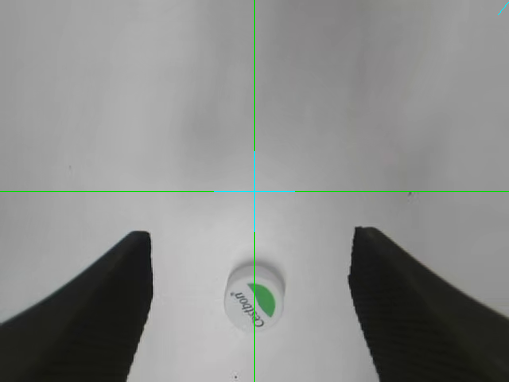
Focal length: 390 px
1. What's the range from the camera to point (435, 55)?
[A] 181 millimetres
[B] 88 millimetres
[A]
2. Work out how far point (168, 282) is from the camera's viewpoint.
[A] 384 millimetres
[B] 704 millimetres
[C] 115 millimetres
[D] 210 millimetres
[D]
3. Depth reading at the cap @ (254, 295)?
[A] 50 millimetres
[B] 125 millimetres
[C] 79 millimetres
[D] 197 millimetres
[D]
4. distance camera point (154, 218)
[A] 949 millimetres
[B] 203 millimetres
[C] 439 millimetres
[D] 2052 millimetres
[B]
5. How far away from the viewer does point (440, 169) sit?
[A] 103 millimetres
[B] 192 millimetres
[B]
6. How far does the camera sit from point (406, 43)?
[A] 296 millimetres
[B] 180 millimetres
[B]
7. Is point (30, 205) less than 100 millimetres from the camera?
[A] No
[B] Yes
[A]
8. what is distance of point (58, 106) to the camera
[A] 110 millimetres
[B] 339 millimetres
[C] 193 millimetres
[C]
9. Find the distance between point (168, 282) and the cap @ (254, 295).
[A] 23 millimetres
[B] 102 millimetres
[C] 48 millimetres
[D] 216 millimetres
[C]
